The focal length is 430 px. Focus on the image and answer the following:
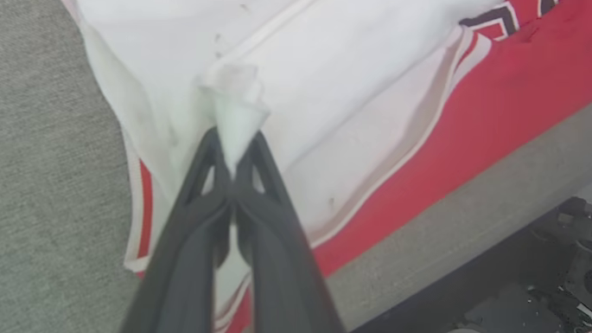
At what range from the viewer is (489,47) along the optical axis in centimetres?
19.3

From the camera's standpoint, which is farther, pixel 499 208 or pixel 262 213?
pixel 499 208

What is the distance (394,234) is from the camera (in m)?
0.20

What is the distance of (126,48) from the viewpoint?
0.14 metres

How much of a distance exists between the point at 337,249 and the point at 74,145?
0.11 meters

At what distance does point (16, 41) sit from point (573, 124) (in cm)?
26.7

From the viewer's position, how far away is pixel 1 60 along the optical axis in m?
0.13

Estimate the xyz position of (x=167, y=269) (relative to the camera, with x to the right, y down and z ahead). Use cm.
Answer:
(-2.0, 1.6, 6.7)

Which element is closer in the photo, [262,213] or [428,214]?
[262,213]

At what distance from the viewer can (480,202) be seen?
0.721 ft

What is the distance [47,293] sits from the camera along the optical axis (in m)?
0.15

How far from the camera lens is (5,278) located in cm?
14.0

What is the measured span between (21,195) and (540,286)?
0.52m

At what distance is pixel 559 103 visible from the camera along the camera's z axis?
22.3 cm

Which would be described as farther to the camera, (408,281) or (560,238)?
(560,238)

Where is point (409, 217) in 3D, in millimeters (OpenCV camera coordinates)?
(49, 22, 197)
